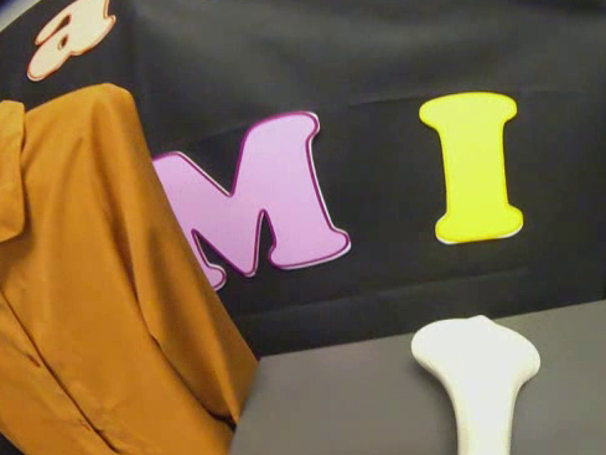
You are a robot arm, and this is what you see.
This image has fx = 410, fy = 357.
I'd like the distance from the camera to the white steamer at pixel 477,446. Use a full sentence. From where the picture was taken, the white steamer at pixel 477,446 is about 8.1 inches away.
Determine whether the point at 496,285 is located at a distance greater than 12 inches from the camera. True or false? True
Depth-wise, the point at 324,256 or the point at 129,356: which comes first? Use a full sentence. In this photo, of the point at 324,256 and the point at 129,356, the one closer to the camera is the point at 129,356.
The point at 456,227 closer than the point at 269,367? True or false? False
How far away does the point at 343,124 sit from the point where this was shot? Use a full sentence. The point at 343,124 lies at roughly 26.4 inches from the camera.
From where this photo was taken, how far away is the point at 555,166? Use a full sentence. The estimated depth of the point at 555,166 from the camera is 25.5 inches.
